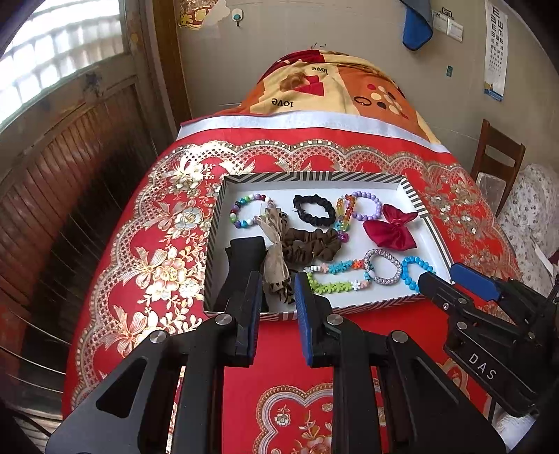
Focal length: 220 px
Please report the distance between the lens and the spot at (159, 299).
9.6 inches.

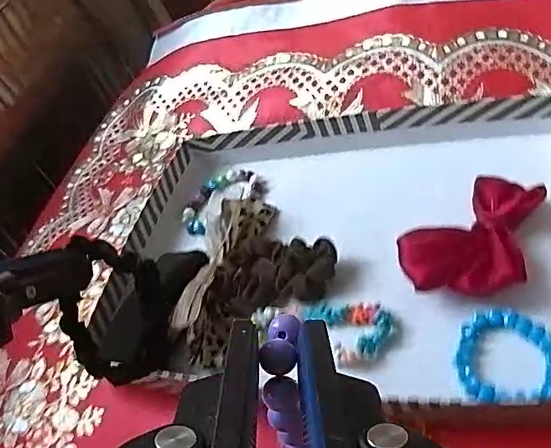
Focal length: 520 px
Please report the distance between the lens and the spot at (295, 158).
17.4 inches.

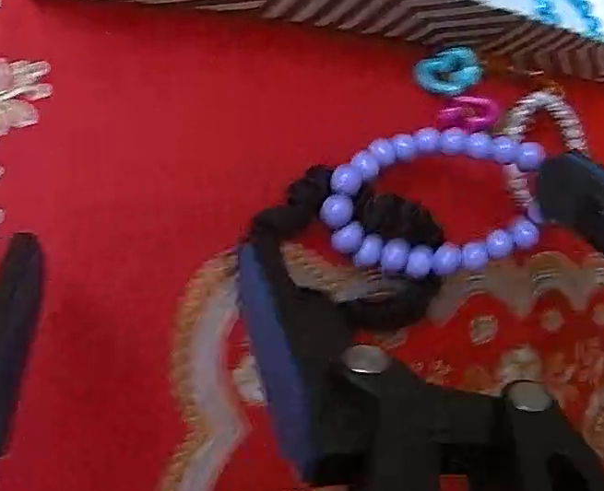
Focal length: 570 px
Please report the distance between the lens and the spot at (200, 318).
6.4 inches.

